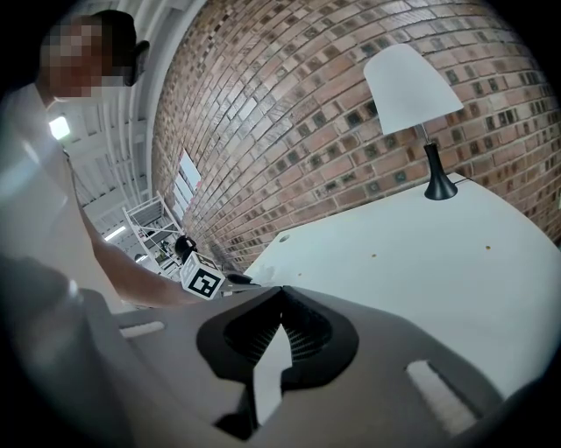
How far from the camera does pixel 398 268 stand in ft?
0.57

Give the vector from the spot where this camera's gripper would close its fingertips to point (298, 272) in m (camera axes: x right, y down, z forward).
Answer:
(0.052, 0.084, 0.231)

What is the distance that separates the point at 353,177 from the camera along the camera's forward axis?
0.43m

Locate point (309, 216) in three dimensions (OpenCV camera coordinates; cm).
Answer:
(13.2, -2.4, 60.9)

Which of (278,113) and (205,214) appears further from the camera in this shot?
(205,214)

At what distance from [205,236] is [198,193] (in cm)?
59.0

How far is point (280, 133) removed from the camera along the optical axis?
1.566 feet

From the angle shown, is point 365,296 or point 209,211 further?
point 209,211

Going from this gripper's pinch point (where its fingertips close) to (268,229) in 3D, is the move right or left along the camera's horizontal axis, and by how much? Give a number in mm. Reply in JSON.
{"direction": "left", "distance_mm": 72}

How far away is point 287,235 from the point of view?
2.056ft

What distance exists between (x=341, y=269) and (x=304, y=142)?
450mm

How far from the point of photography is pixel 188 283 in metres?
0.22

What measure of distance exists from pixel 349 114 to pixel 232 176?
2.114ft

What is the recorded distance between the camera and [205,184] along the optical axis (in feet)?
2.95

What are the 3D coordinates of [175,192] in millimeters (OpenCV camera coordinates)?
(-1241, -348, 1285)

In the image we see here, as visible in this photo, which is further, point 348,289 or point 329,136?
point 329,136

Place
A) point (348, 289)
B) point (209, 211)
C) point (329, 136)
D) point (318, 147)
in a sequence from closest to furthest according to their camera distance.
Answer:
point (348, 289) < point (329, 136) < point (318, 147) < point (209, 211)

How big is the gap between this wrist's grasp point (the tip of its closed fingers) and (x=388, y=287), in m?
0.19

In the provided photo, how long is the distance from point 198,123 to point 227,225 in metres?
0.76

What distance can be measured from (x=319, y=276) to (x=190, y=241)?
1321 mm

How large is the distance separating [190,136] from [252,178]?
2.054ft

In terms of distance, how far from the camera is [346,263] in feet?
0.87

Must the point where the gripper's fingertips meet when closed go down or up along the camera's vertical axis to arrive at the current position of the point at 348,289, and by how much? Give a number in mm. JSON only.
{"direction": "down", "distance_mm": 69}

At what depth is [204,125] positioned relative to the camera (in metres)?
0.63

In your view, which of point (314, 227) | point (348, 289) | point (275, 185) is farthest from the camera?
point (275, 185)

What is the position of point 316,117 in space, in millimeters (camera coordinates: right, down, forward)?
(121, -368, 387)

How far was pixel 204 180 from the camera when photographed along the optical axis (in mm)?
885
